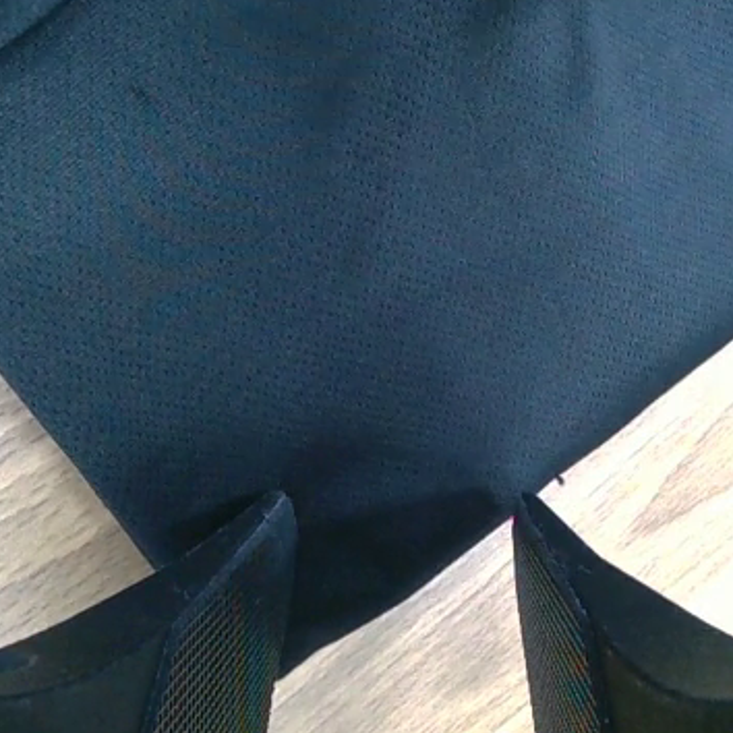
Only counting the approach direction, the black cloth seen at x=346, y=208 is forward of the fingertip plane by 4 centimetres.
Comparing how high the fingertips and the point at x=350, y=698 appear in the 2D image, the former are higher.
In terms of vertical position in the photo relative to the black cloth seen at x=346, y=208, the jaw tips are further down.
